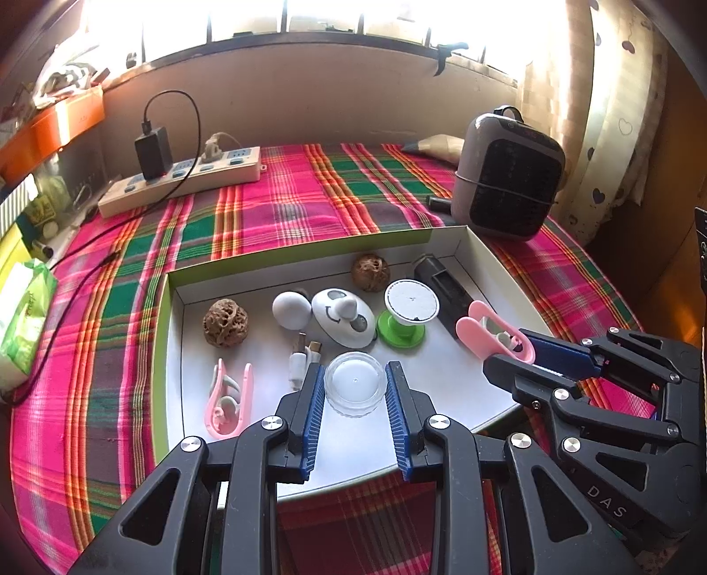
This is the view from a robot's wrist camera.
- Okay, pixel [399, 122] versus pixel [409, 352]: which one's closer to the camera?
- Closer: pixel [409, 352]
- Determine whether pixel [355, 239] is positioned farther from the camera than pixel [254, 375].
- yes
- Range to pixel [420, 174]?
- It's roughly 36.7 centimeters from the lens.
